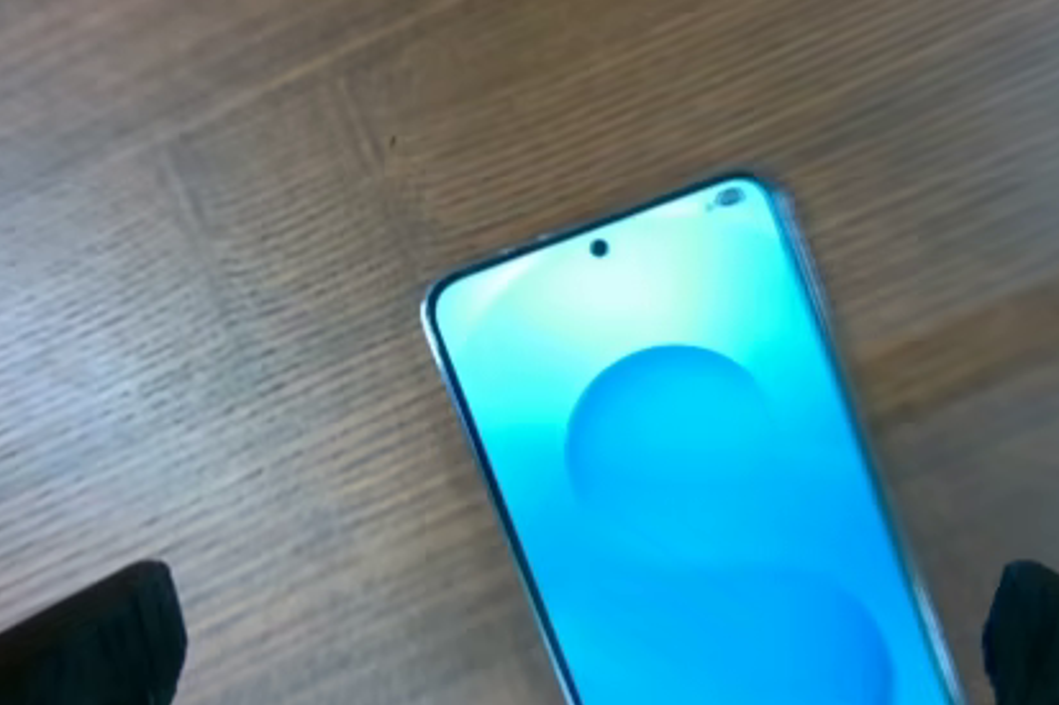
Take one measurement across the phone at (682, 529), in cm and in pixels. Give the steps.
Actual span ≈ 6.9 cm
Edges: (527, 584), (868, 464)
Span in the image = √((868 − 527)² + (584 − 464)²) = 361 px
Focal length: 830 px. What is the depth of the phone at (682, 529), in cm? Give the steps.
Depth = focal length × actual span / span in the image = 830 × 6.9 / 361 = 15.9 cm
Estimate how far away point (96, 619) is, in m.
0.08
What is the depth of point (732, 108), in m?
0.16
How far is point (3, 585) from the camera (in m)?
0.16
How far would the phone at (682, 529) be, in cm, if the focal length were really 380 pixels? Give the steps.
Depth = focal length × actual span / span in the image = 380 × 6.9 / 361 = 7.3 cm
